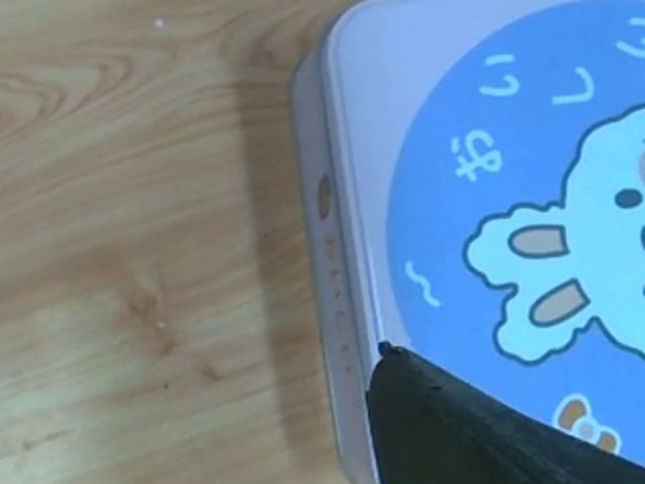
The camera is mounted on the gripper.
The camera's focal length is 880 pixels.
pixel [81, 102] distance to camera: 335mm
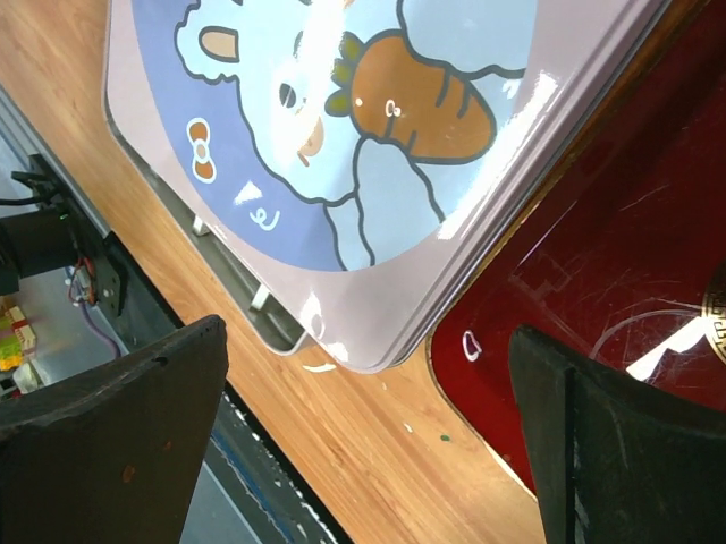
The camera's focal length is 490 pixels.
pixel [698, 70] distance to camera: 133mm
